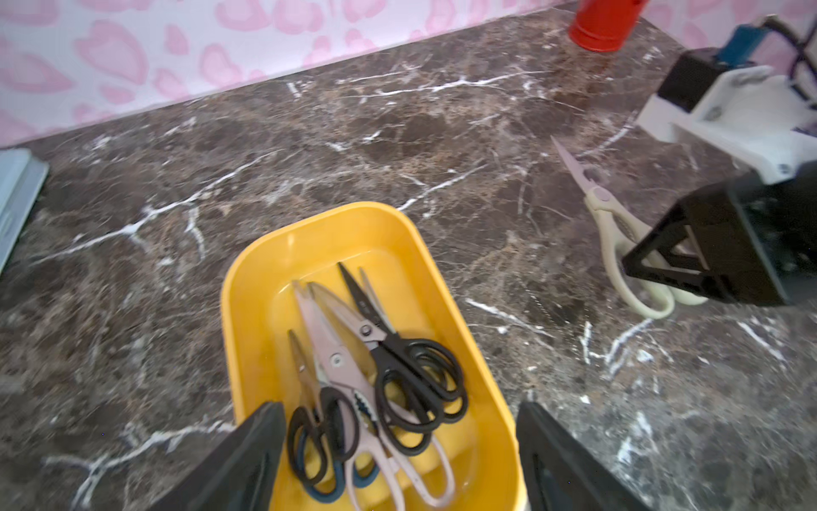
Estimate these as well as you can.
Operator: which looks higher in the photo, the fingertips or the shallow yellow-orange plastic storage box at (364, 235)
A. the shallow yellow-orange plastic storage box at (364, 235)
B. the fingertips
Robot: A
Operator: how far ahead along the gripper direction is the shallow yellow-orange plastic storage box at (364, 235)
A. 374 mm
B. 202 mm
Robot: B
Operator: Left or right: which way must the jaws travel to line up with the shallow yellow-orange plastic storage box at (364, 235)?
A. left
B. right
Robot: A
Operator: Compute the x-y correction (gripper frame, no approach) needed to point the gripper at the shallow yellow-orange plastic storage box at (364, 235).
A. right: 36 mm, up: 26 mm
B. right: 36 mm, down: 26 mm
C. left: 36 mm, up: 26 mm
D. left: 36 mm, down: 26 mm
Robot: D
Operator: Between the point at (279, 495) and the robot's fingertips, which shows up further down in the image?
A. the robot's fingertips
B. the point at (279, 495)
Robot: B
